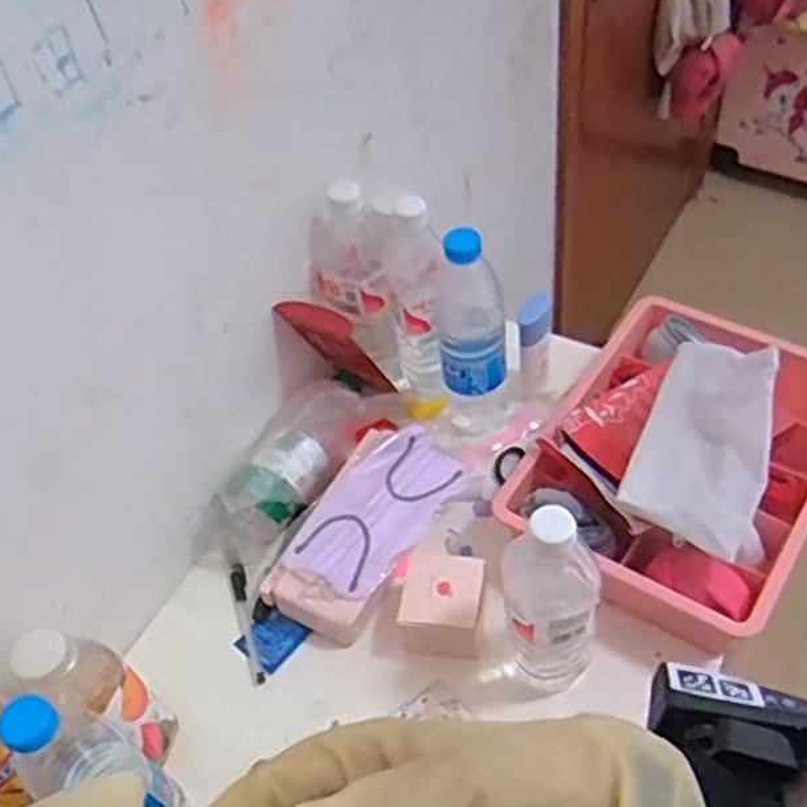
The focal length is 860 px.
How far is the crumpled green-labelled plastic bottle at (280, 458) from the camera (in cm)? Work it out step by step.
Edge pixels: (353, 386), (226, 550)
Physical size ~ 19.6 cm
Size in pixels = sqrt((353 - 226)**2 + (550 - 386)**2) = 207 px
Distance = focal length * physical size / size in pixels = 860 * 19.6 / 207 = 81.4 cm
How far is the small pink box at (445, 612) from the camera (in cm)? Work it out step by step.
Edge pixels: (439, 553), (439, 654)
Physical size ~ 8.6 cm
Size in pixels = 654 - 553 = 101 px
Distance = focal length * physical size / size in pixels = 860 * 8.6 / 101 = 73.2 cm
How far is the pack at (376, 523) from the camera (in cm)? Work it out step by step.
Edge pixels: (431, 437), (295, 622)
Physical size ~ 20.8 cm
Size in pixels = sqrt((431 - 295)**2 + (622 - 437)**2) = 230 px
Distance = focal length * physical size / size in pixels = 860 * 20.8 / 230 = 77.8 cm
